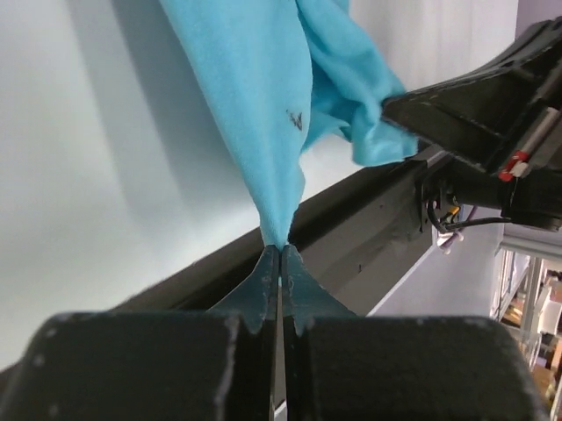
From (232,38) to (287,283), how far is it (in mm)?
106

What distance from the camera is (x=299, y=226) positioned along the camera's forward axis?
0.269m

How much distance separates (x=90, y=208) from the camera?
0.158 meters

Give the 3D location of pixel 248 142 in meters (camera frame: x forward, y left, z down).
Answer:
(0.143, 0.014, -0.029)

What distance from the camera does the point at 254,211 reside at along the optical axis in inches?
9.07

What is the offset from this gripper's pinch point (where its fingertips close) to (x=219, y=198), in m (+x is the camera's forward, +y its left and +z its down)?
(0.060, 0.036, -0.026)

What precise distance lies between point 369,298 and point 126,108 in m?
0.289

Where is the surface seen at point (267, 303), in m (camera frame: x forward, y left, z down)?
(0.084, 0.004, 0.023)

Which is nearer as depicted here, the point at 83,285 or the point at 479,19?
the point at 83,285

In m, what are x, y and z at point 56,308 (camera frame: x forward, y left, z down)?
(0.155, 0.103, 0.045)

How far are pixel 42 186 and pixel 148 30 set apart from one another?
87 millimetres

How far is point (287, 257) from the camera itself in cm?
12.4

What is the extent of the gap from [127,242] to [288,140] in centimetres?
9.6

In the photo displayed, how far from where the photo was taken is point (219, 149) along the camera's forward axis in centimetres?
20.2

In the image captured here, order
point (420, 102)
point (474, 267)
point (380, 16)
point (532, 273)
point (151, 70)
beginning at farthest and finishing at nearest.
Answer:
1. point (532, 273)
2. point (474, 267)
3. point (380, 16)
4. point (420, 102)
5. point (151, 70)

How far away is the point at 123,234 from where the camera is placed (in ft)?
0.561

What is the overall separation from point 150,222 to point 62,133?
0.058 meters

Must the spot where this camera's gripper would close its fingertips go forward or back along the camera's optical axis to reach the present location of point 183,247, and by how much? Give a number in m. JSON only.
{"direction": "forward", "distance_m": 0.047}

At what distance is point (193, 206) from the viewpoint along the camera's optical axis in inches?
7.77

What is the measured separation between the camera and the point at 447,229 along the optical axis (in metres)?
0.427

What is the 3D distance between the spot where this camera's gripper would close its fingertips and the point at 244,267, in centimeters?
8.8

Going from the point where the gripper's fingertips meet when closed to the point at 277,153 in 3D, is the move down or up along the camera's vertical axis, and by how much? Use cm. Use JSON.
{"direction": "up", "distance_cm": 4.4}

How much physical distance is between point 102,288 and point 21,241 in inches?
1.65

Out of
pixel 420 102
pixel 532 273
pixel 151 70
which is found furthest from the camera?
pixel 532 273

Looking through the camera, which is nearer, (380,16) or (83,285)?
(83,285)

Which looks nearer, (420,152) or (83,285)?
(83,285)

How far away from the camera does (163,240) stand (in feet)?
0.614
